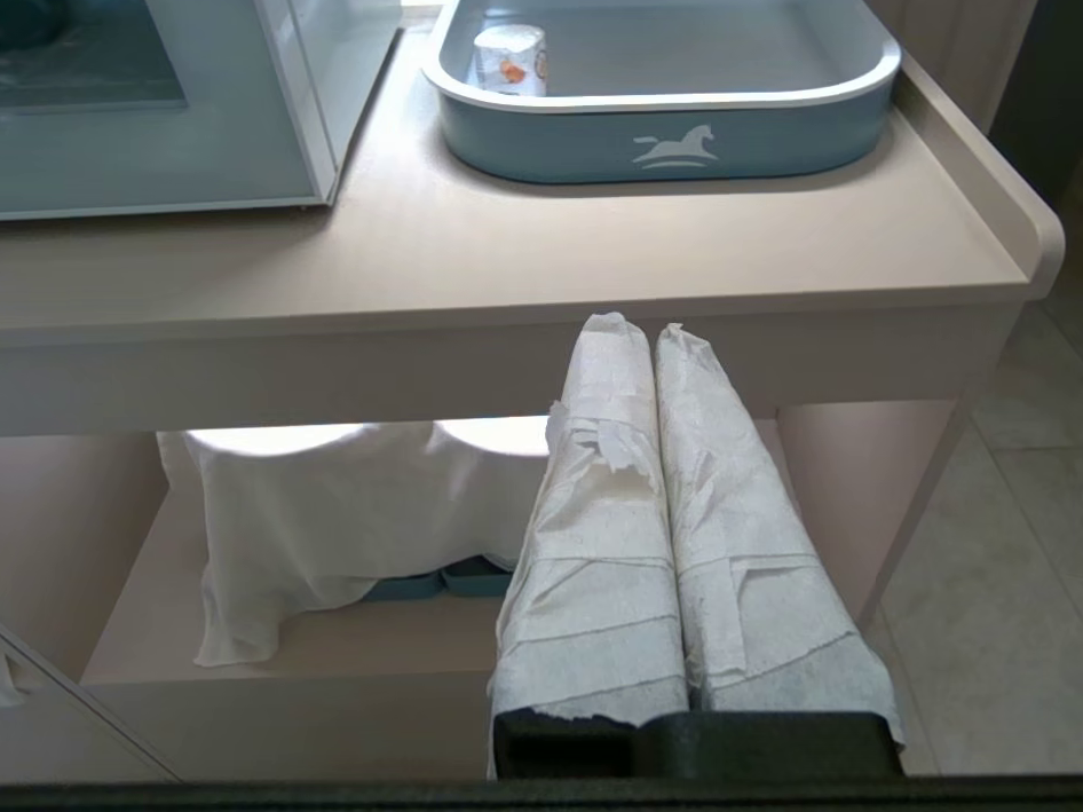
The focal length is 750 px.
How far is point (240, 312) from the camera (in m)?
0.42
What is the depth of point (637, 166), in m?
0.50
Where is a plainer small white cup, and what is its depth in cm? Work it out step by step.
Position in the image: (508, 42)
Edge pixels: (474, 60), (546, 60)
Apparent size = 546 − 474 = 72 px
Real size ≈ 5.1 cm
Distance from the camera = focal length × real size / apparent size = 750 × 5.1 / 72 = 53.1 cm
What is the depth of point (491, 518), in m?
0.72
